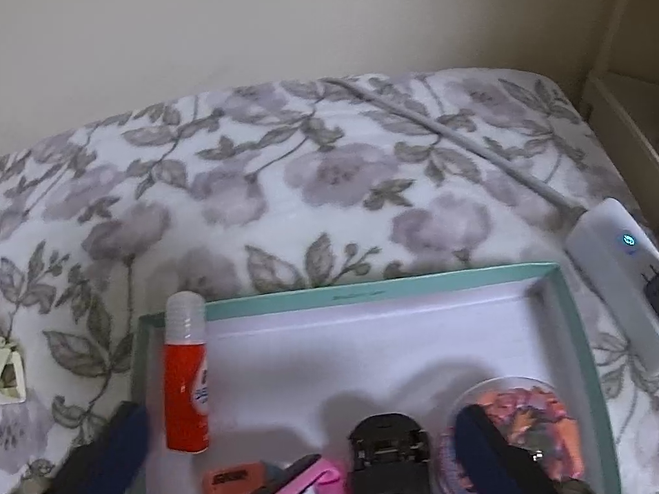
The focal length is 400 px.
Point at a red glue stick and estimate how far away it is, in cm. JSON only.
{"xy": [184, 311], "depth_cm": 17.5}
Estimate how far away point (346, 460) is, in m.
0.176
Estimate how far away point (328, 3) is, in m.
0.275
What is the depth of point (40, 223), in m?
0.272
